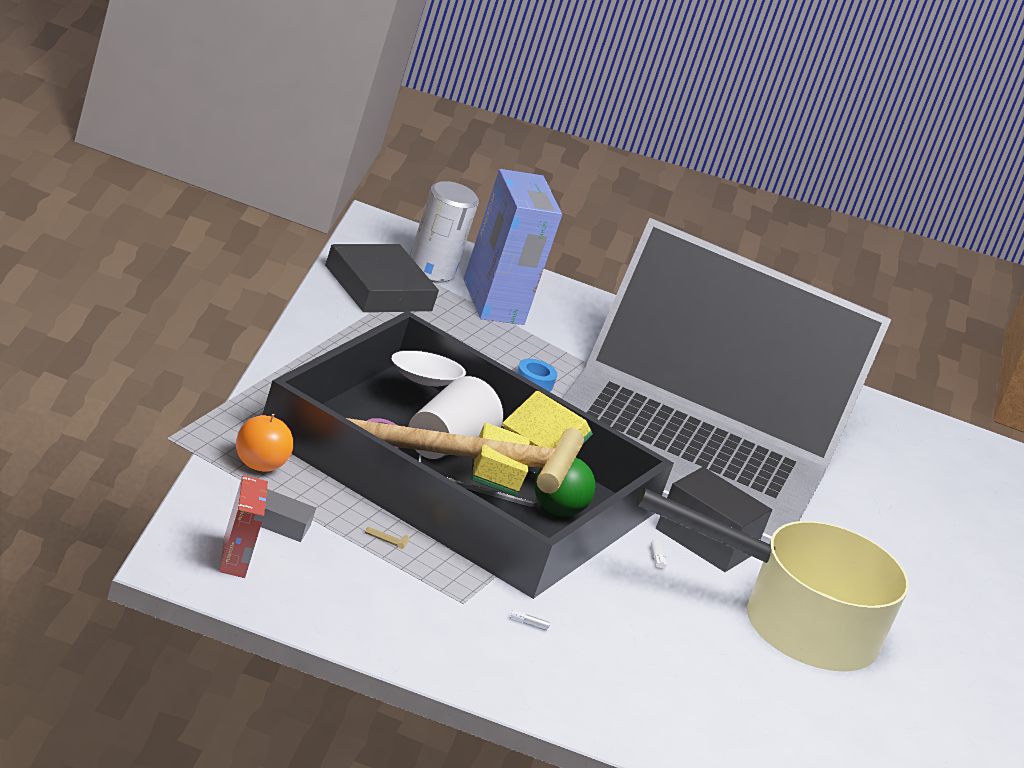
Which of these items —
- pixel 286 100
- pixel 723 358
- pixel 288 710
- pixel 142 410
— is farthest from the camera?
pixel 286 100

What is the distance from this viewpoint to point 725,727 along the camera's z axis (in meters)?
3.476

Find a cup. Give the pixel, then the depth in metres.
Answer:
[459, 410], 3.747 metres

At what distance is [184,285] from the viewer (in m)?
5.867

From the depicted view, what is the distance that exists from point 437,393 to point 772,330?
0.455 m

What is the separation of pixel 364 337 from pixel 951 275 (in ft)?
10.775

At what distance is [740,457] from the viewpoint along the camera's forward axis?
13.069 feet

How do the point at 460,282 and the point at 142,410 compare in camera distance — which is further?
the point at 142,410

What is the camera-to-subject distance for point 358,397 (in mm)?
3853

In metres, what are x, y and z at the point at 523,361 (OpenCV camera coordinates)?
(0.015, -0.029, 4.021)

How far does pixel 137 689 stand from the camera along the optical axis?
4757 mm

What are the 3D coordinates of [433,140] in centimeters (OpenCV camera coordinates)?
(-16.8, -52.2, 672.6)

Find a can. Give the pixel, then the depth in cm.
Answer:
[444,230], 413.5 cm

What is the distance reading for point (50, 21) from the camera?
6678 mm

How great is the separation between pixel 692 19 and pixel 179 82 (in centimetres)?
126.6

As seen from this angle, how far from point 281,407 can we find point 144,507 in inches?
60.93

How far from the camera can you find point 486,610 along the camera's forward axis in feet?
11.606

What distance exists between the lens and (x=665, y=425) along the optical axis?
4000 millimetres
